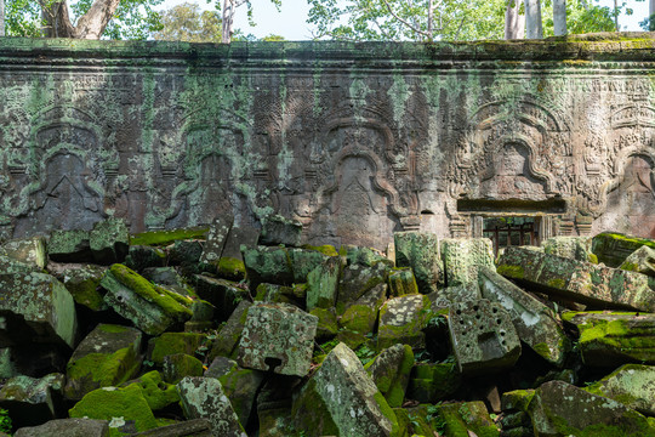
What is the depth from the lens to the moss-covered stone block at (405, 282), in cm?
521.5
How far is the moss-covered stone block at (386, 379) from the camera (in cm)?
392.8
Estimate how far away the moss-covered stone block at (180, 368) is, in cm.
411.3
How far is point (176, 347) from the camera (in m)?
4.418
